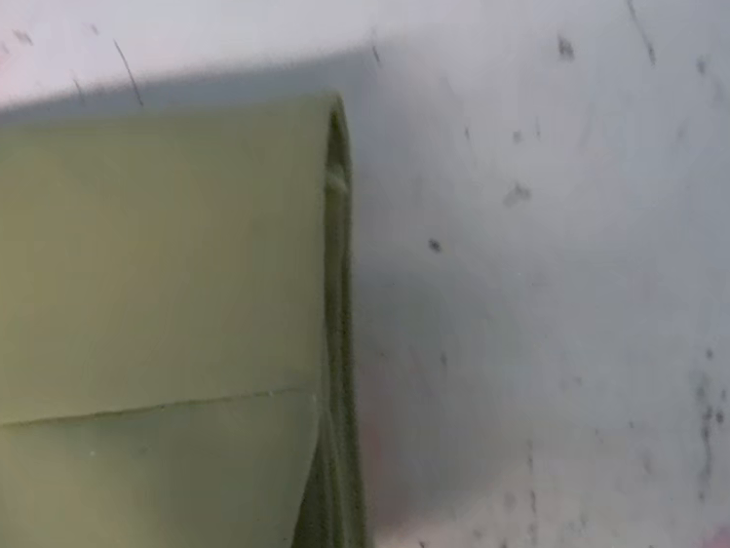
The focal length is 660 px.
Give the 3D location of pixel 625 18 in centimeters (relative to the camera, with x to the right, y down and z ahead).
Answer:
(5.5, -5.2, 17.2)

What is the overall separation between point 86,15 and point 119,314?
0.305 feet

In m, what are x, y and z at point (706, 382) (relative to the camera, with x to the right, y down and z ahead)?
(0.070, 0.023, 0.154)

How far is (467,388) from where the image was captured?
15.9 centimetres

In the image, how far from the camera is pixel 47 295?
15.8 centimetres

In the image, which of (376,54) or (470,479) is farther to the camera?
(376,54)

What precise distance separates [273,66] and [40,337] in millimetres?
90

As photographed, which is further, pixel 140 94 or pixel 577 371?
pixel 140 94

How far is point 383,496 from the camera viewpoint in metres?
0.16

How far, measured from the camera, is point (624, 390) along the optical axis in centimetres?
15.5

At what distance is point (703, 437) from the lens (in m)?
0.15

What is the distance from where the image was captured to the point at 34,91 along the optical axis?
19.3 centimetres

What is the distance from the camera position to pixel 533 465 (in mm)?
154

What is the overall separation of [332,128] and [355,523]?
0.09 meters

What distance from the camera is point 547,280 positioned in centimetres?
16.2

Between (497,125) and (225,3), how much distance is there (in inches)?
3.13

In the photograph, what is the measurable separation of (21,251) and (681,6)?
16.3 cm

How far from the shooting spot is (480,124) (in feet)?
0.56

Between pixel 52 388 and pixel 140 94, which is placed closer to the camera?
pixel 52 388

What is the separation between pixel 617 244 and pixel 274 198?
0.251 feet

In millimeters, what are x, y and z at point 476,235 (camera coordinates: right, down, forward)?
(24, -7, 166)
